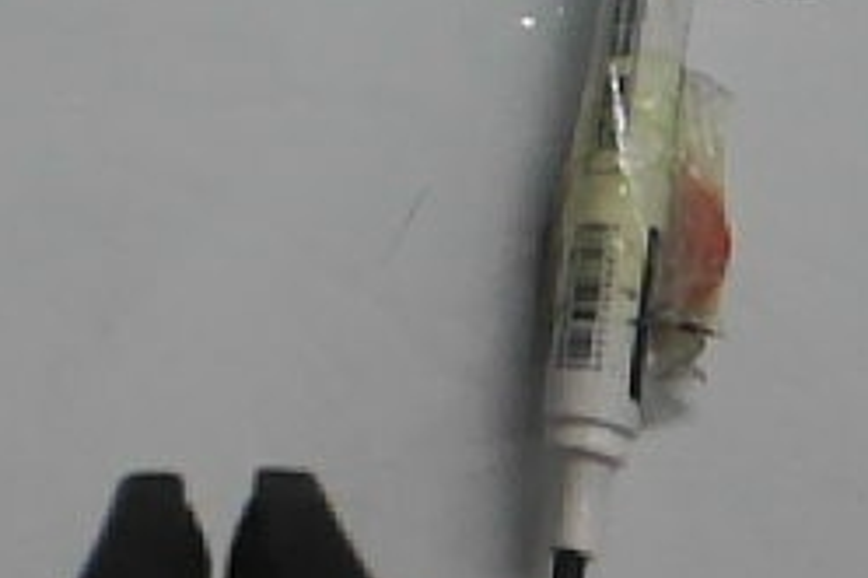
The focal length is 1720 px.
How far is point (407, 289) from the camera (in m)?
0.295
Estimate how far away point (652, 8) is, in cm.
29.0
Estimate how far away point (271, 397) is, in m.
0.288
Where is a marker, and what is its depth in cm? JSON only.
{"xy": [628, 106], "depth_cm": 28.2}
